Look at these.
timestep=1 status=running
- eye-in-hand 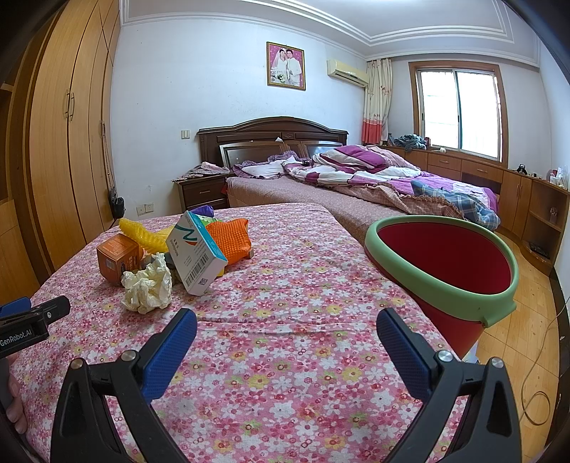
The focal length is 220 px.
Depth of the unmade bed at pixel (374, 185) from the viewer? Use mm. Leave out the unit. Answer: 908
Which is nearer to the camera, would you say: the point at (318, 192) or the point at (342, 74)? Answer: point at (318, 192)
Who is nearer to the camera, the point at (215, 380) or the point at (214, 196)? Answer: point at (215, 380)
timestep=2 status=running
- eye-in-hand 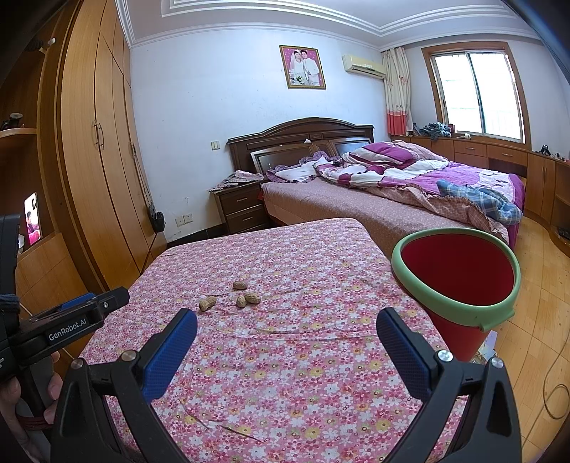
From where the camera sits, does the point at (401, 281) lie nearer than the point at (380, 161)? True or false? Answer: true
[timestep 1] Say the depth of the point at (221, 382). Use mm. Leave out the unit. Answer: 120
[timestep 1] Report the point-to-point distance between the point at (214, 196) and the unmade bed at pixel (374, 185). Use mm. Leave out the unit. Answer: 1420
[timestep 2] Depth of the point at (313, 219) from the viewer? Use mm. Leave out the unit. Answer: 1342
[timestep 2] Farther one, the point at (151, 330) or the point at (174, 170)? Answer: point at (174, 170)
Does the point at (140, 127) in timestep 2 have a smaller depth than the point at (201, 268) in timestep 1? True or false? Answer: false
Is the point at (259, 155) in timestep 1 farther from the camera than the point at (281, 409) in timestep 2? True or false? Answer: true
